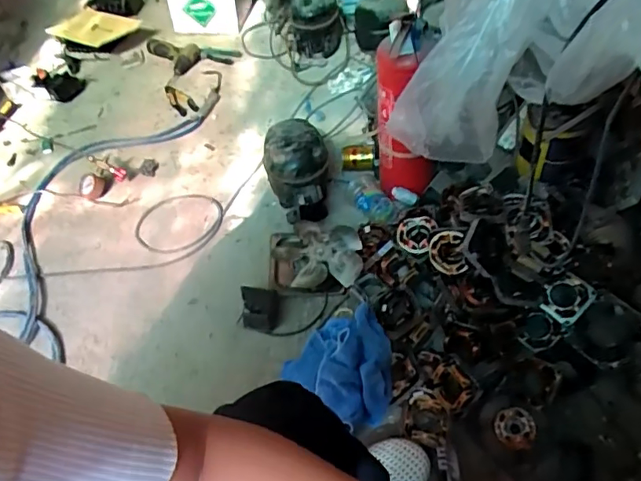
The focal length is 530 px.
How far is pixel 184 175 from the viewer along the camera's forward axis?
1.369 meters

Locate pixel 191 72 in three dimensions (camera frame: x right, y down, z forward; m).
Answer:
(-0.416, -0.539, 1.707)

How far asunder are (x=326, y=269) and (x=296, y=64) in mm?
890

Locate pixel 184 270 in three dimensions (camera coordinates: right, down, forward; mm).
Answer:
(-298, 67, 1167)

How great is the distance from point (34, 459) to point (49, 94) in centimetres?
162.1

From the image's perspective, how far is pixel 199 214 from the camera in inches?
50.44

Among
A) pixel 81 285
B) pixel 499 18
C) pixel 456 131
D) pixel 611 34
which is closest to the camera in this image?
pixel 611 34

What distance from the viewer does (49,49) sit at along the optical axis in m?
1.785

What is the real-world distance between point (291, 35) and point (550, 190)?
921 mm

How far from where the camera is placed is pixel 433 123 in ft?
2.188

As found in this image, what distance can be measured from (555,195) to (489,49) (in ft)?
1.817

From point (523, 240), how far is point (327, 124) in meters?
0.833

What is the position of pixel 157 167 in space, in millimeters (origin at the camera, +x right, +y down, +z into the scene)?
(-420, -187, 1364)

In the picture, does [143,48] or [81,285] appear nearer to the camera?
[81,285]

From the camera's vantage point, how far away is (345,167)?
4.415ft

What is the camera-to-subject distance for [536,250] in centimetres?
98.7

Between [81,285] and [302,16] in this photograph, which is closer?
[81,285]

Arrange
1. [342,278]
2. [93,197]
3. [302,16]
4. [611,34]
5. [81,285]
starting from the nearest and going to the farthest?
[611,34], [342,278], [81,285], [93,197], [302,16]

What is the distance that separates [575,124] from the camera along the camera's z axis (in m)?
1.103

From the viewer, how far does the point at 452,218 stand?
1013 mm

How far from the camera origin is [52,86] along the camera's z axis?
160.9 cm

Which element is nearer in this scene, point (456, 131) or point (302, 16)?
point (456, 131)

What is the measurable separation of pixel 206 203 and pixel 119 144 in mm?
386
